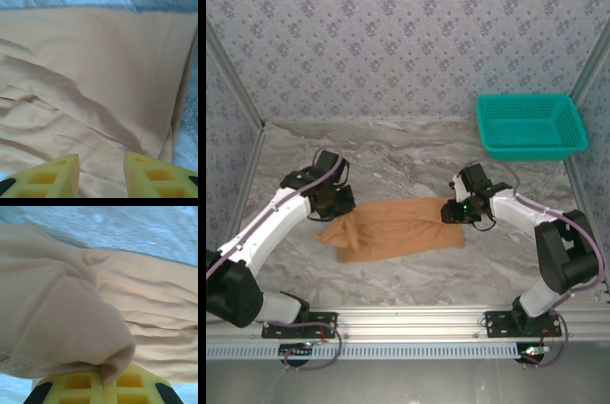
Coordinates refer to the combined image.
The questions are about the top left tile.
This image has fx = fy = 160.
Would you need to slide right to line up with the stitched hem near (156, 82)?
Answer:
yep
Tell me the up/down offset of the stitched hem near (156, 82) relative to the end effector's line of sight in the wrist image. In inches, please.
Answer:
up 1.2 inches
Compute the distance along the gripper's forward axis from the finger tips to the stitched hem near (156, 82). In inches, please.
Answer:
1.9 inches
